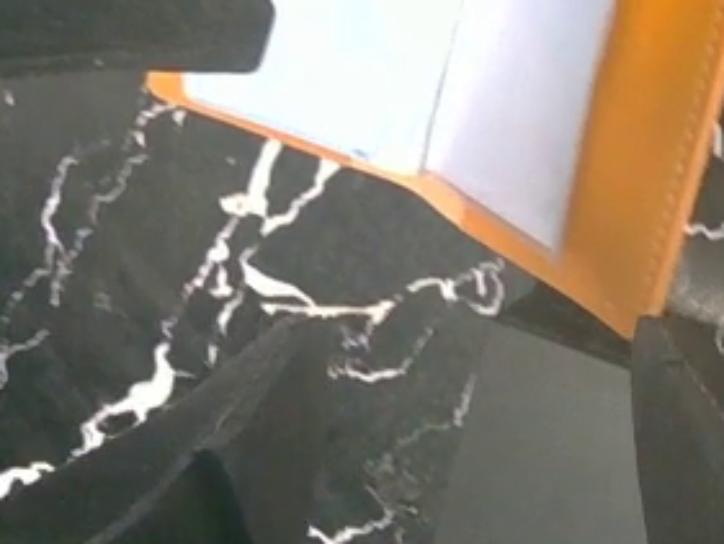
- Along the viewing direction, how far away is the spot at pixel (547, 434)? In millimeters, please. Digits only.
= 230
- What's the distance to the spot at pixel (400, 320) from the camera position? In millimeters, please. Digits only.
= 271
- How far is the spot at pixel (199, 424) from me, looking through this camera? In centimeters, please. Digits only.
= 10.7
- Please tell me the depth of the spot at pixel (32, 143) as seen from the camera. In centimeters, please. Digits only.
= 31.6
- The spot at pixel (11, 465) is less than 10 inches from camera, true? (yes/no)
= no
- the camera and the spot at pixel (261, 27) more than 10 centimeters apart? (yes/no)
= yes
